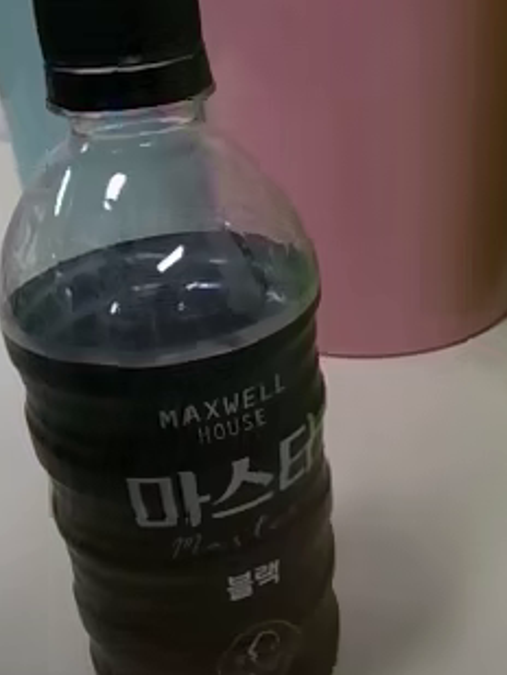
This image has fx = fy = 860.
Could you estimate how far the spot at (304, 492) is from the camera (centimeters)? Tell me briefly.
About 19.2 cm from the camera.
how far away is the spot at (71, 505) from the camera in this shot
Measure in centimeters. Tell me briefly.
Roughly 18.6 cm.
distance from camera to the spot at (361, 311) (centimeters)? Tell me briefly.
38.2 cm.
